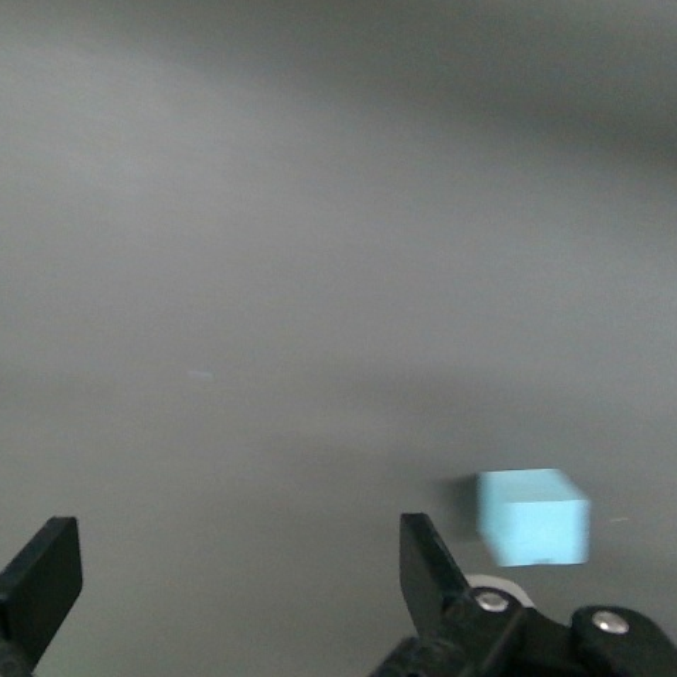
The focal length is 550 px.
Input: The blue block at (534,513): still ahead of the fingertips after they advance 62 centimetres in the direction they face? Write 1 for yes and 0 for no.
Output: 0
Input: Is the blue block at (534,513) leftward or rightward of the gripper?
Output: right
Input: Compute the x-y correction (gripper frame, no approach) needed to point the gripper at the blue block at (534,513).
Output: right by 21.7 centimetres, down by 9.8 centimetres
